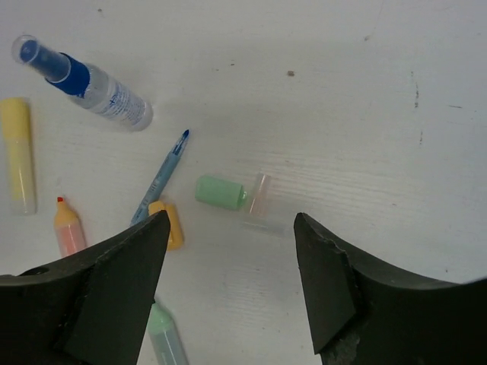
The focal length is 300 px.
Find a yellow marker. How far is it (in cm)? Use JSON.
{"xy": [14, 108], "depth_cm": 29.0}
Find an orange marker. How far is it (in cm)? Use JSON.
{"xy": [70, 236], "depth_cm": 28.2}
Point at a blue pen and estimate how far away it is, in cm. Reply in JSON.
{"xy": [170, 163], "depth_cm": 27.6}
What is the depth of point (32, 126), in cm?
30.6
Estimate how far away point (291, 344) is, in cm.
26.2
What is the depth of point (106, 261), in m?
0.08
